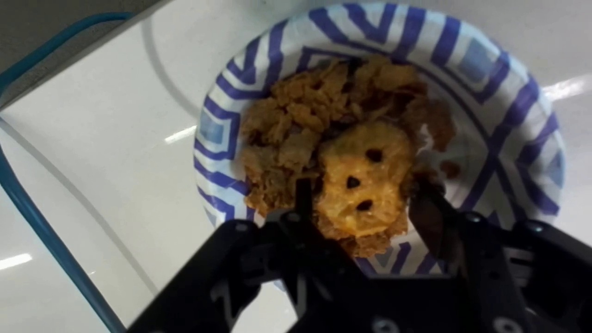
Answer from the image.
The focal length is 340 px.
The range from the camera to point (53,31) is 123.9 centimetres.
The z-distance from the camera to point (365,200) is 16.4 centimetres.
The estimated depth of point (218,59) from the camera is 16.9 centimetres.
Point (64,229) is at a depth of 26.8 centimetres.
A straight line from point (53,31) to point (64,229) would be 131.8 centimetres long.
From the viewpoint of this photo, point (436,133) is 15.5 centimetres away.
